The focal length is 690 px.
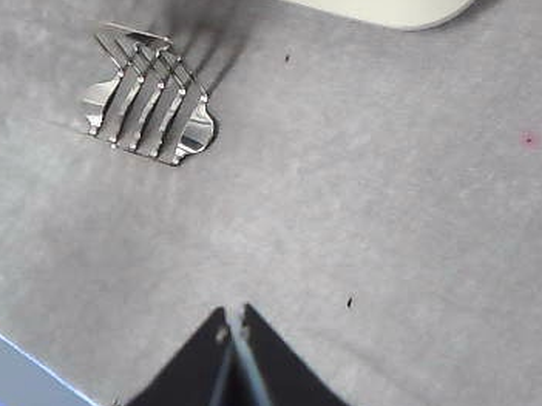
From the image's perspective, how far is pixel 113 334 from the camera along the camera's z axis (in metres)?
0.453

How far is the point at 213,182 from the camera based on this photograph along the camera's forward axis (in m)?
0.454

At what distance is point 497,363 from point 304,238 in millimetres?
126

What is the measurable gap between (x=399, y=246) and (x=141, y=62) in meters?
0.230

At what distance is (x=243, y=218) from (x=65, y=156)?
15.4cm

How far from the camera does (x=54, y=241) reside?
489mm

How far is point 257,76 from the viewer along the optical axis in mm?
463

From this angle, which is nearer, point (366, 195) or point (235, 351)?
point (235, 351)

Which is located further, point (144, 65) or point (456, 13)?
point (144, 65)

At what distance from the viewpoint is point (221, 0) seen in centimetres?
48.9

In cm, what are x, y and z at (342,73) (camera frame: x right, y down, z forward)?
(4.5, -8.2, 44.1)

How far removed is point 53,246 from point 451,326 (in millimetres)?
276

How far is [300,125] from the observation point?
1.449ft

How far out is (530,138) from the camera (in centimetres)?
38.9

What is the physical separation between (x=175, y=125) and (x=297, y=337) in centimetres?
16.8

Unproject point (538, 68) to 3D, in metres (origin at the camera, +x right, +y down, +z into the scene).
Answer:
(0.149, -0.075, 0.397)

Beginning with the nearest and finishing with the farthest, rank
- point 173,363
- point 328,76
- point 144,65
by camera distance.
point 173,363, point 328,76, point 144,65

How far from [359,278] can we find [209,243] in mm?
101

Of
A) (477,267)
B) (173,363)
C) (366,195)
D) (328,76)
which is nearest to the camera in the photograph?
(173,363)

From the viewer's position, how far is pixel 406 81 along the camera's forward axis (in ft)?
1.389

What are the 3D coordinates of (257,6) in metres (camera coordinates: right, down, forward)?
(-0.010, -0.135, 0.477)

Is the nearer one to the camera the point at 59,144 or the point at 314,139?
the point at 314,139

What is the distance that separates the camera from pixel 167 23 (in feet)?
1.646
